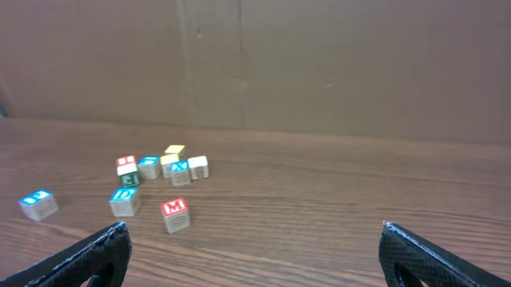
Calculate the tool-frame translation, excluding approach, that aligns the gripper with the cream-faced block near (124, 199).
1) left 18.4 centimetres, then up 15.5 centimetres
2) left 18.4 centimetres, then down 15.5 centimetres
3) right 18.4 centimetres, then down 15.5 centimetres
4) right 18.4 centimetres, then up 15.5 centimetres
2
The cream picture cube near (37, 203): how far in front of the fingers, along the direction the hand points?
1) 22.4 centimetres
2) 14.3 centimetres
1
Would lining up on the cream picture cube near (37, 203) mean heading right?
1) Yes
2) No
2
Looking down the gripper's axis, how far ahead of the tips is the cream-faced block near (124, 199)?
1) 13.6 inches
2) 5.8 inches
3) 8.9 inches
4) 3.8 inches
3
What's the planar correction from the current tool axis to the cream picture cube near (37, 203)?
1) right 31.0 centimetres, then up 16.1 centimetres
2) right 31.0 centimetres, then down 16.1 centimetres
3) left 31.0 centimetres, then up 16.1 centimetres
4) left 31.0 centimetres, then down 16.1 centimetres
4
